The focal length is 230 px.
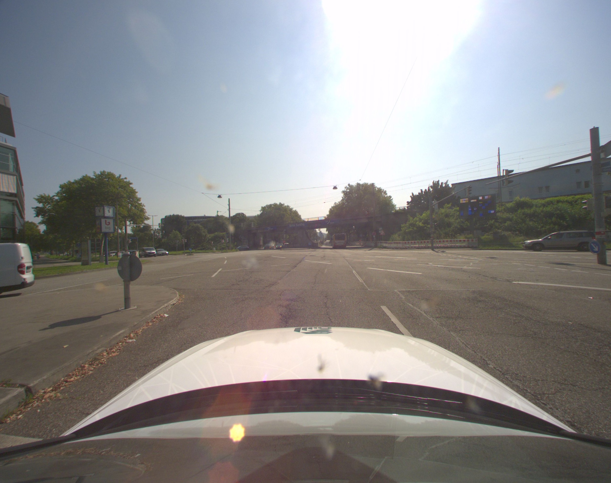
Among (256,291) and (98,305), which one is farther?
(256,291)

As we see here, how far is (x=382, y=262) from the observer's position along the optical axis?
1455 cm

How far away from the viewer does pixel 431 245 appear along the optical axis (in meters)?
29.6

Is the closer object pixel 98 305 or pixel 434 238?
pixel 98 305

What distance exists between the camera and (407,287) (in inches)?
280

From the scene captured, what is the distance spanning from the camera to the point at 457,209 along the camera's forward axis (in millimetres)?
36016

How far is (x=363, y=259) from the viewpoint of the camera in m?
16.7

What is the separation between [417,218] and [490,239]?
1081 cm

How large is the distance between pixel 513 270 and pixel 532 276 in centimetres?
183

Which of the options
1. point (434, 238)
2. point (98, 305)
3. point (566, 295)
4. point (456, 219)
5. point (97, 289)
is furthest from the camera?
point (456, 219)

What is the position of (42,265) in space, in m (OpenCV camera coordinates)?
(-10.37, 0.97, 8.86)

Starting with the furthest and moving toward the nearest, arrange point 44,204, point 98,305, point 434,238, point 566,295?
point 44,204 → point 434,238 → point 566,295 → point 98,305

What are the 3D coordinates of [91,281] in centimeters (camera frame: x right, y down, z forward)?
(-1073, 200, 1124)

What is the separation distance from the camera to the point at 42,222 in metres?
54.6

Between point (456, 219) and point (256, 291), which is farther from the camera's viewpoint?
point (456, 219)

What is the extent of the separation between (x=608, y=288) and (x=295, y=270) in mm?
10309

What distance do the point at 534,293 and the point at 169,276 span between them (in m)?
13.5

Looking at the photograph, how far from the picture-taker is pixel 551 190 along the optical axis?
48867 mm

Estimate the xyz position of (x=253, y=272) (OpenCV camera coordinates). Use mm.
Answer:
(-2747, 1570, 11161)

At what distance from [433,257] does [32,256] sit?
2101 centimetres

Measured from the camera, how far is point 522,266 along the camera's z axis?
1082 centimetres

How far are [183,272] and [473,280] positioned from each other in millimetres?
13059

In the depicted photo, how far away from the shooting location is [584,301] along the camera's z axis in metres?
5.11
